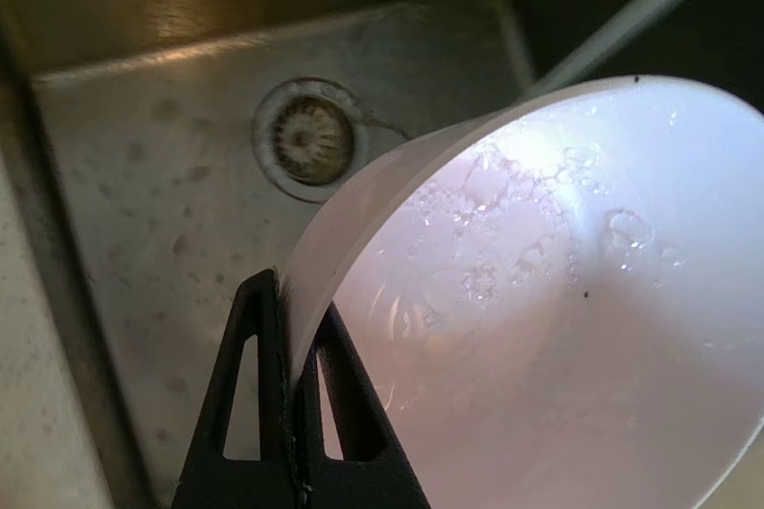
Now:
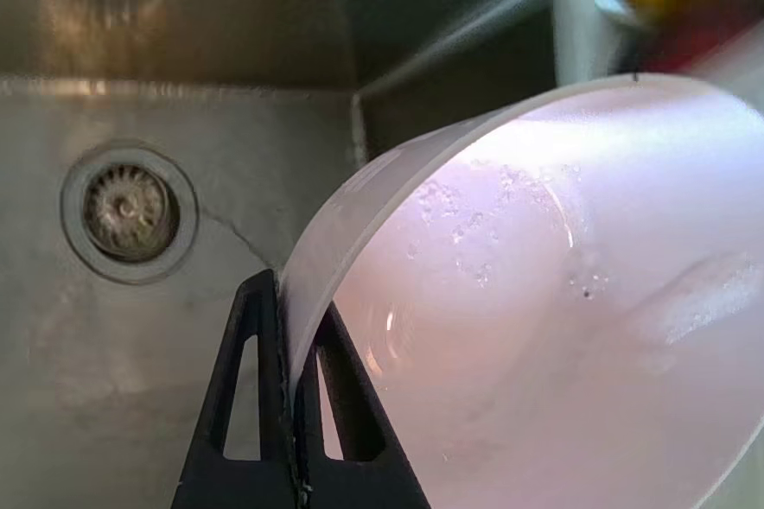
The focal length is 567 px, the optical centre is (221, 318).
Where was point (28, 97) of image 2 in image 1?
[212, 56]
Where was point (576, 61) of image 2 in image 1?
out of view
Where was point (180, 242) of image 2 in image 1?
[357, 161]
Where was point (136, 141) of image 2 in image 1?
[312, 76]
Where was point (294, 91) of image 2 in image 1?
[438, 2]
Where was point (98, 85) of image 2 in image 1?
[266, 33]
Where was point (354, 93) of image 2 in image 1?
out of view
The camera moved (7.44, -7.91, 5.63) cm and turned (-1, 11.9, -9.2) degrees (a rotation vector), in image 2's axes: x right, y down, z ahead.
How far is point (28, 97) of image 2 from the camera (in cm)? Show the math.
In image 1: (212, 56)
Lens distortion: small
With the camera's turn undone = (212, 56) rotated by (1, -11.9, 9.2) degrees = (137, 32)
Shift in x = 137 - 28 = 109 px
Pixels from centre = 137 - 221 = -84 px
Depth = (focal length * move right - pixels from centre * move ahead) / shift = (567 * 7.44 - (-84) * 5.63) / 109 = (4218.48 - (-472.92)) / 109 = 4691.4 / 109 = 43.0 cm
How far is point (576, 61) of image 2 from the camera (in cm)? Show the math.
In image 1: out of view, so can't triangulate
Estimated depth ~ 36.6 cm
